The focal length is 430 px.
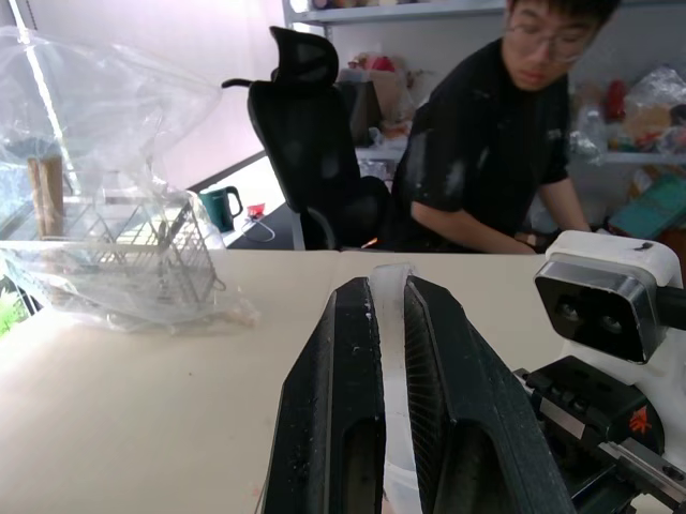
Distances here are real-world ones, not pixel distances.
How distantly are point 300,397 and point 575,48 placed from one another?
3.111 ft

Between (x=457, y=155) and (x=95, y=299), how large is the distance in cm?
71.2

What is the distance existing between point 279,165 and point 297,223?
0.489 ft

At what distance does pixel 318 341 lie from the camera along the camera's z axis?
2.94 inches

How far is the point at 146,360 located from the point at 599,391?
428 mm

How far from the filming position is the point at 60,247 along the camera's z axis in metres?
0.424

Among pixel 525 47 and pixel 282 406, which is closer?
pixel 282 406

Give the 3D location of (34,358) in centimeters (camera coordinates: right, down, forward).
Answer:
(-33.4, 10.8, 45.3)

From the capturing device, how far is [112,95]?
0.388 meters

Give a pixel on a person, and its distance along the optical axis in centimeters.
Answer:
(492, 140), 90.4 centimeters

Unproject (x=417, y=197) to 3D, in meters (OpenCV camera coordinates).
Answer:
(0.162, -0.134, 0.932)

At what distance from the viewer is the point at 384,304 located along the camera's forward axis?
96 millimetres

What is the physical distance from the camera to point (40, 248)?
0.425 metres

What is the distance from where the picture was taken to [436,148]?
2.927 feet

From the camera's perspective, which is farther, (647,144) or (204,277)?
(647,144)

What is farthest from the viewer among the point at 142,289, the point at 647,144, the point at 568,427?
the point at 647,144

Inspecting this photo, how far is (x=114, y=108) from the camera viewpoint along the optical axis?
393 millimetres

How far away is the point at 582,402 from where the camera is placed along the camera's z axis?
6.26 inches
